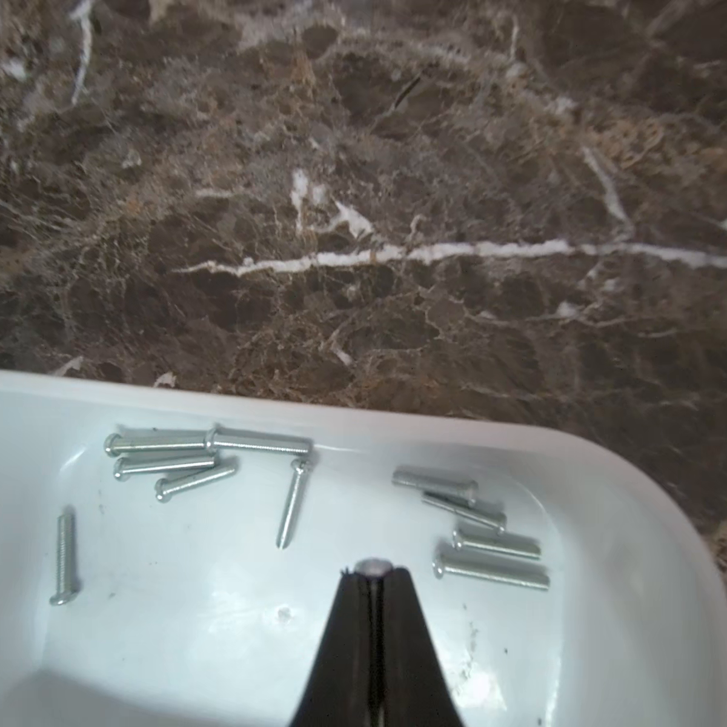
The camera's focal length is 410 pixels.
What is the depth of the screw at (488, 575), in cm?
15.4
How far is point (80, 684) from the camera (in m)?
0.172
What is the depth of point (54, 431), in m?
0.166
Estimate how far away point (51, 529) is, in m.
0.175
